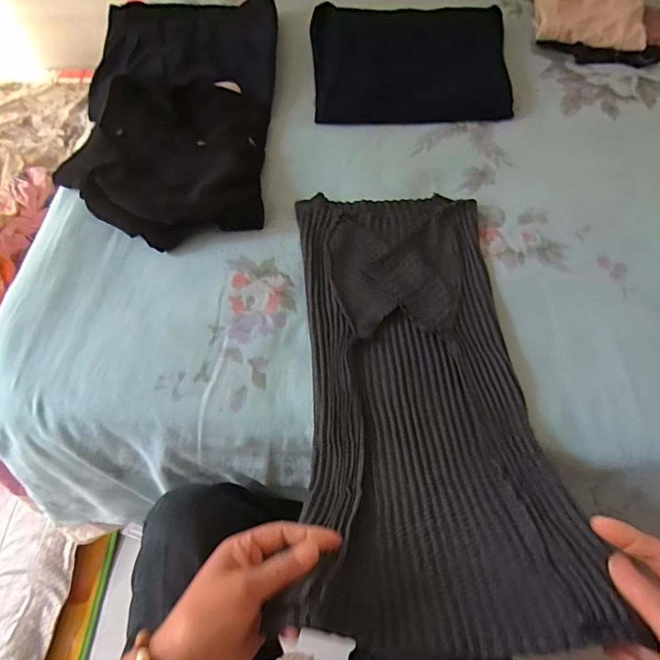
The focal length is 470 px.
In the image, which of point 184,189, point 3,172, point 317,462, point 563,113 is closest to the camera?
point 317,462

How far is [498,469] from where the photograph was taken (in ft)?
1.486

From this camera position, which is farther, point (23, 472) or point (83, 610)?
point (83, 610)

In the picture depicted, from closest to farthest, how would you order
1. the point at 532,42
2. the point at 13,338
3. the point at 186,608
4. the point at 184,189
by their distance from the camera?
the point at 186,608, the point at 13,338, the point at 184,189, the point at 532,42

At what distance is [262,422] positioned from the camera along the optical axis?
1.671ft

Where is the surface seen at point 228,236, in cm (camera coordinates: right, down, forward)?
(-14.0, -12.6, 65.1)

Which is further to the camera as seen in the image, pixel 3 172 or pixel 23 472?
pixel 3 172

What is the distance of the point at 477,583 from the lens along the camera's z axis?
14.19 inches

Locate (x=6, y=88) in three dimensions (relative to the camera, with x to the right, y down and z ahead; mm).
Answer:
(-1060, -788, 1556)

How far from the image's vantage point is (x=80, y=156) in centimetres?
67.6

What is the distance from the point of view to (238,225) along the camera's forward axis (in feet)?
2.151

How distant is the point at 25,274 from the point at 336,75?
0.556 metres

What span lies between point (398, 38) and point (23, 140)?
48.47 inches

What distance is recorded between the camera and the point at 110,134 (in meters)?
0.702

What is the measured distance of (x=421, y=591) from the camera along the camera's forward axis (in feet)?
1.176

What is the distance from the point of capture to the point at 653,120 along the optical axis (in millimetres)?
732

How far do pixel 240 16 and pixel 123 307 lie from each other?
0.589 metres

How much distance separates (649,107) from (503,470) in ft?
2.084

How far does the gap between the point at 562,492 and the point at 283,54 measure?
81.6cm

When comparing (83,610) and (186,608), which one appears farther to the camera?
(83,610)

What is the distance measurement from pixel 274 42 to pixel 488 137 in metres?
0.395

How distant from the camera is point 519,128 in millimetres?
751

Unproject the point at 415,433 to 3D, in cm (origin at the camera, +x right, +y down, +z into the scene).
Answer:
(8.8, 10.9, 49.2)
